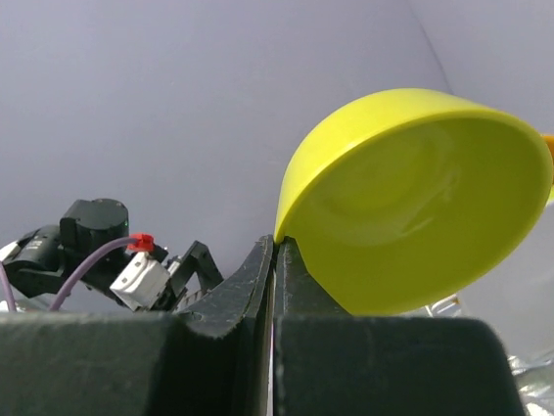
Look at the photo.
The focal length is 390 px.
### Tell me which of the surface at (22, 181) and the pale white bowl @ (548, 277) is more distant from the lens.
The surface at (22, 181)

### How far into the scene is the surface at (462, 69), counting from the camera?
62.5 cm

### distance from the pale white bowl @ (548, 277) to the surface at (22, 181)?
88.5 cm

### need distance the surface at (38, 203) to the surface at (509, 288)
87.0 cm

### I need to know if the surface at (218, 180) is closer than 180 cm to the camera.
Yes

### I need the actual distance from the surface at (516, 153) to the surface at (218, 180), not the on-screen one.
70.8 cm

